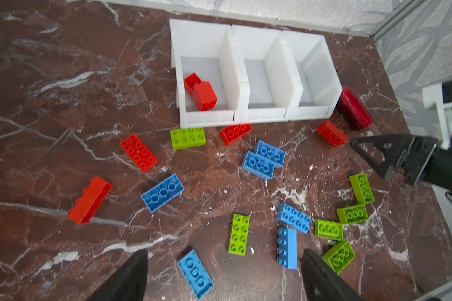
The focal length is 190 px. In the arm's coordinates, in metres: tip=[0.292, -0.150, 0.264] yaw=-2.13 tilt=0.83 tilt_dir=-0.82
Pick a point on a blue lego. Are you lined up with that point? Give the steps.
Blue lego: pixel (194, 273)
Spot straight below the gripper: (183, 233)
Gap right in the picture ~ 0.022 m
Gap up in the picture ~ -0.058 m
Picture right, in the arm's axes = (cos(yaw), sin(yaw)) = (cos(-2.13), sin(-2.13)) = (-0.531, -0.848)
Picture up, in the arm's axes = (-sin(yaw), cos(yaw)) = (0.848, -0.531)
Move = gap right * picture right + gap up * picture up = 0.022 * (-0.531, -0.848) + (-0.058) * (0.848, -0.531) = (-0.061, 0.012) m
Target = tip + move = (0.292, -0.150) + (-0.061, 0.012) = (0.231, -0.138) m
Length of the move = sqrt((-0.061)**2 + 0.012**2) = 0.062 m
Lined up (within 0.02 m)? 0.062 >= 0.02, so no
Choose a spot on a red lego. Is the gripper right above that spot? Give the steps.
Red lego: pixel (80, 213)
Spot straight below the gripper: (183, 233)
Gap right in the picture ~ -0.151 m
Gap up in the picture ~ 0.030 m
Picture right, in the arm's axes = (cos(yaw), sin(yaw)) = (cos(-2.13), sin(-2.13)) = (-0.531, -0.848)
Picture up, in the arm's axes = (-sin(yaw), cos(yaw)) = (0.848, -0.531)
Move = gap right * picture right + gap up * picture up = -0.151 * (-0.531, -0.848) + 0.030 * (0.848, -0.531) = (0.106, 0.112) m
Target = tip + move = (0.292, -0.150) + (0.106, 0.112) = (0.398, -0.038) m
Length of the move = sqrt(0.106**2 + 0.112**2) = 0.154 m
Lined up (within 0.02 m)? 0.154 >= 0.02, so no
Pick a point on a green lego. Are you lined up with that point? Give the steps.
Green lego: pixel (340, 255)
Spot straight below the gripper: (183, 233)
Gap right in the picture ~ 0.311 m
Gap up in the picture ~ -0.043 m
Picture right, in the arm's axes = (cos(yaw), sin(yaw)) = (cos(-2.13), sin(-2.13)) = (-0.531, -0.848)
Picture up, in the arm's axes = (-sin(yaw), cos(yaw)) = (0.848, -0.531)
Move = gap right * picture right + gap up * picture up = 0.311 * (-0.531, -0.848) + (-0.043) * (0.848, -0.531) = (-0.202, -0.241) m
Target = tip + move = (0.292, -0.150) + (-0.202, -0.241) = (0.090, -0.391) m
Length of the move = sqrt((-0.202)**2 + (-0.241)**2) = 0.314 m
Lined up (within 0.02 m)? 0.314 >= 0.02, so no
